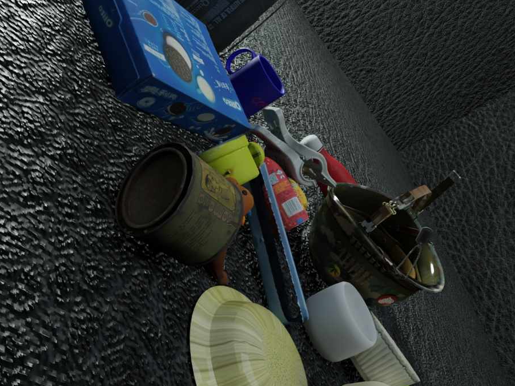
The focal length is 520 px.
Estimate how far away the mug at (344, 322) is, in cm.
71.6
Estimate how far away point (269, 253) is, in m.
0.637
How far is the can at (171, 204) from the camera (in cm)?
46.9
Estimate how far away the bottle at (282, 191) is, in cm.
75.4
